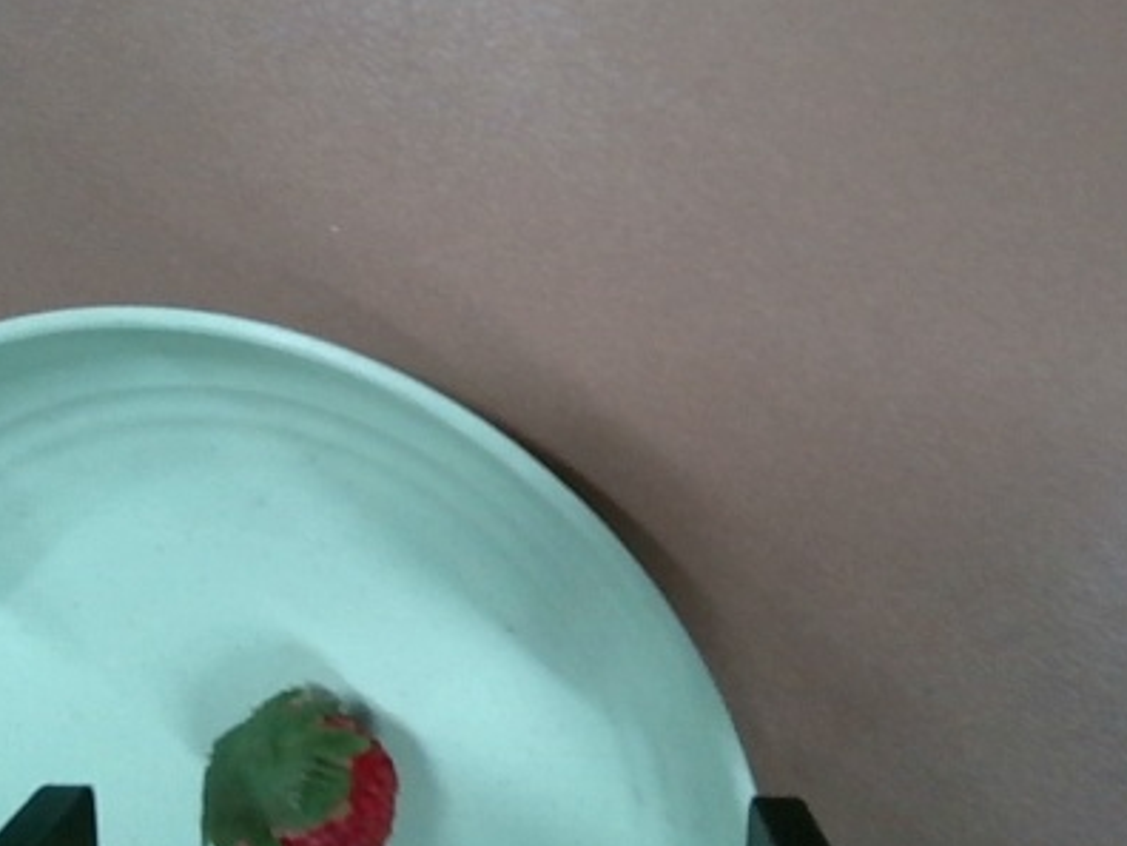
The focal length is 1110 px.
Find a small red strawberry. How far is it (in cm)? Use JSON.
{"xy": [297, 818], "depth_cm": 17.2}
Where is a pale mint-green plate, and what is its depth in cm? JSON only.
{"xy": [64, 539], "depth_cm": 20.0}
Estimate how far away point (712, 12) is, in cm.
17.3
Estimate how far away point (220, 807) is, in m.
0.181
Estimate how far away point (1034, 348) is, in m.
0.173
